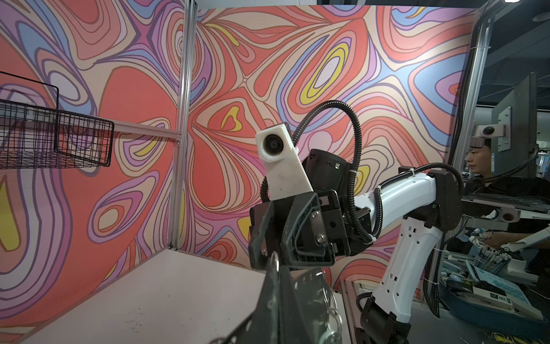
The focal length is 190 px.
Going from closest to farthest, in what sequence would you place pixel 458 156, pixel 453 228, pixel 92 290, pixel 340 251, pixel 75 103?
pixel 340 251, pixel 453 228, pixel 75 103, pixel 92 290, pixel 458 156

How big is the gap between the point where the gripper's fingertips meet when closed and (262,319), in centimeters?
3.2

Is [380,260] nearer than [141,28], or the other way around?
[141,28]

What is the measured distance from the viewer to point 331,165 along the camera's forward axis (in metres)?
0.269

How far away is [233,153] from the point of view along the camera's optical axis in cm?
79.5

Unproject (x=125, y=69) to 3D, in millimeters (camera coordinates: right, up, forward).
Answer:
(-466, 285, 590)

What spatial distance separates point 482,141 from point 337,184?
2.230 ft

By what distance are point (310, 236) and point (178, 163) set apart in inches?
31.55

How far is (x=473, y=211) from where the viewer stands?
0.622m

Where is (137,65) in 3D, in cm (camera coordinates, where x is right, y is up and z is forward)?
(-45.2, 31.4, 62.5)

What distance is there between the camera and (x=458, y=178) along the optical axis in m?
0.398

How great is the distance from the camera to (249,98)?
765 mm

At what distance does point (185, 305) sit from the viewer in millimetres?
543

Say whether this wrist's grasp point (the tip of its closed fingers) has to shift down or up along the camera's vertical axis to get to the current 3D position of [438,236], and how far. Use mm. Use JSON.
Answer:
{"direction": "down", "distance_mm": 78}

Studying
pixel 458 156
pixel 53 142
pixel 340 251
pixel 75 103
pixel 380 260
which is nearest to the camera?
pixel 340 251

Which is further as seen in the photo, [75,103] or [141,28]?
[141,28]

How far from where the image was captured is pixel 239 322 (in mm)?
511

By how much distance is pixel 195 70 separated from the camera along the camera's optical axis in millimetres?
806

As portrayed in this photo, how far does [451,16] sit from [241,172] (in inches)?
34.33

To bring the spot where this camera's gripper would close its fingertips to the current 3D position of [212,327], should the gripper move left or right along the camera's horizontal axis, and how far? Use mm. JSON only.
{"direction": "left", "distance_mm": 164}

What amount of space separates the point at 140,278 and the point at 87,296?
4.77 inches

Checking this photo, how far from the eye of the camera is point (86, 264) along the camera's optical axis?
546 millimetres

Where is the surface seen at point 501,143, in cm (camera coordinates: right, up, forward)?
(69.4, 7.4, 59.1)

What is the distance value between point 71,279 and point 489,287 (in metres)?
1.247

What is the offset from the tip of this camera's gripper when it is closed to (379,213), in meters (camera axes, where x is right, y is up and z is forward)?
(0.163, -0.016, 0.211)

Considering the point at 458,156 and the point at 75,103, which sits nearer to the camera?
the point at 75,103

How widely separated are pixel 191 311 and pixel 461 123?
3.169ft
